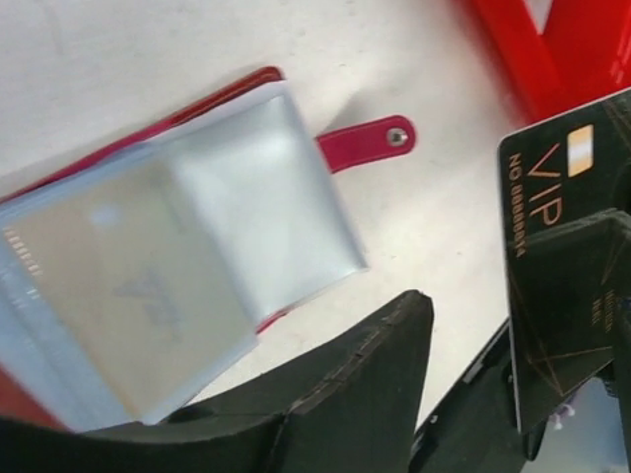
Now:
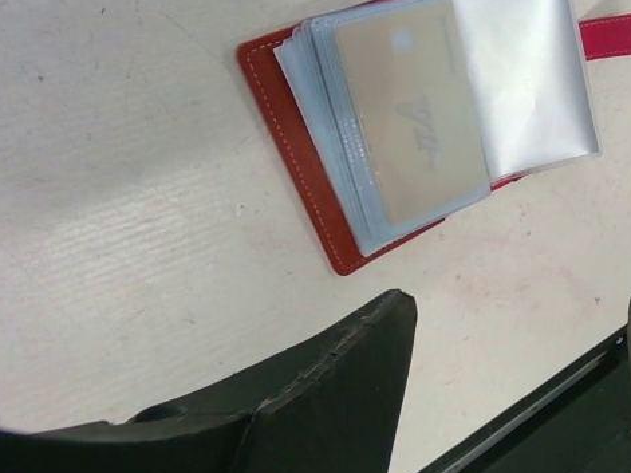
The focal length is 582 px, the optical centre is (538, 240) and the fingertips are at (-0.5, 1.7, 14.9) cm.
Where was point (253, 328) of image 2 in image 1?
out of view
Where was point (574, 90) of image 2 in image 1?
[328, 210]
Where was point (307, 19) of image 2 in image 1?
out of view
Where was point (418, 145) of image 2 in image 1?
[153, 322]
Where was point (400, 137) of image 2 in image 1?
[126, 322]
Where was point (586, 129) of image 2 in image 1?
[349, 247]
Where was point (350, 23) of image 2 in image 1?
[24, 217]
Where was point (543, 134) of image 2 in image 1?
[304, 263]
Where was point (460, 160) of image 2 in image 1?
[211, 319]
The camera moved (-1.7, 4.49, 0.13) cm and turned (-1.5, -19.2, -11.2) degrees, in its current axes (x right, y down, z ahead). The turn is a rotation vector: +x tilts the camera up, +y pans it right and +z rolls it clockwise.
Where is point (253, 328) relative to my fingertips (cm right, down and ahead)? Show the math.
In image 1: out of view, so can't triangulate
Estimated depth ≈ 24.2 cm
Right of the camera = (x - centre x) × depth / focal length = (253 - 538) × 24.2 / 582 = -11.9 cm
Down from the camera = (y - centre y) × depth / focal length = (328 - 240) × 24.2 / 582 = 3.7 cm
From the fingertips = (right, down, depth) - fingertips = (-11.9, 3.7, 24.2) - (-0.5, 1.7, 14.9) = (-11.4, 2.0, 9.3) cm
If I closed now, would that point be between the fingertips? no
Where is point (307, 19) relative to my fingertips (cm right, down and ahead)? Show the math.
In image 1: out of view, so can't triangulate
Estimated depth ≈ 21.4 cm
Right of the camera = (x - centre x) × depth / focal length = (307 - 538) × 21.4 / 582 = -8.5 cm
Down from the camera = (y - centre y) × depth / focal length = (19 - 240) × 21.4 / 582 = -8.1 cm
From the fingertips = (right, down, depth) - fingertips = (-8.5, -8.1, 21.4) - (-0.5, 1.7, 14.9) = (-8.0, -9.8, 6.5) cm
If I closed now, would that point be between the fingertips? no
